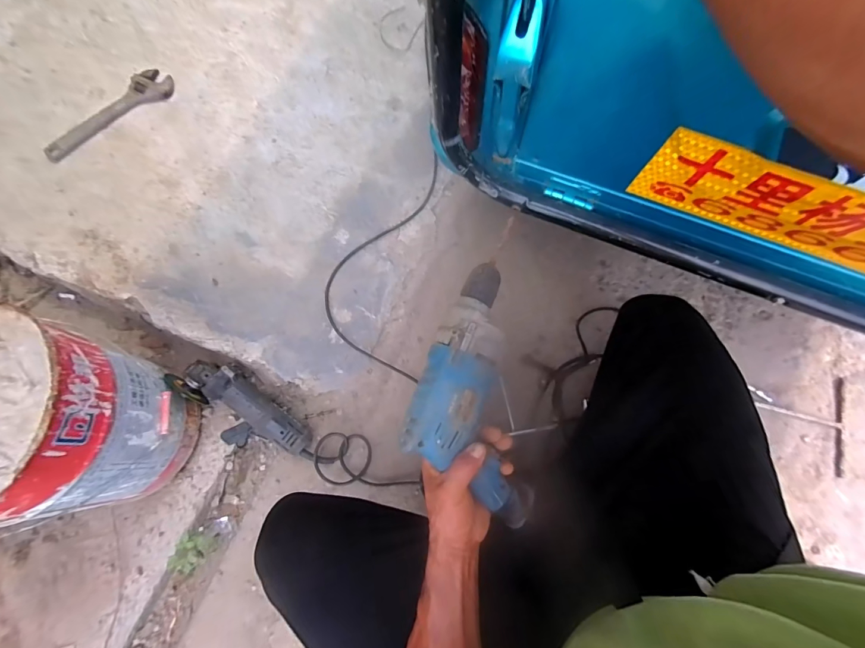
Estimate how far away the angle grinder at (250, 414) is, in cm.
76.4
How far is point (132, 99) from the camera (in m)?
0.773
